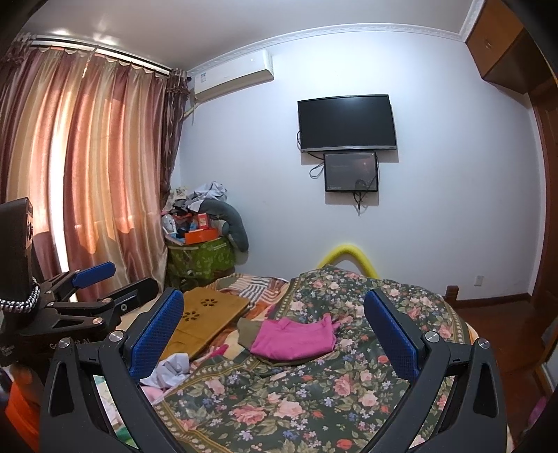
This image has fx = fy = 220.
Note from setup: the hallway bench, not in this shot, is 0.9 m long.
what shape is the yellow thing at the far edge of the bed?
A curved arch

Give the depth of the cluttered green box at column 198, row 257 relative to the camera.
around 1.62 m

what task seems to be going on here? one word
Tidying

What distance is the spot at column 209, row 313 from the camera at?
around 0.85 m

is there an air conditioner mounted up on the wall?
Yes, there's a white one high on the wall near the curtains.

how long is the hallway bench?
The hallway bench is 0.9 m long.

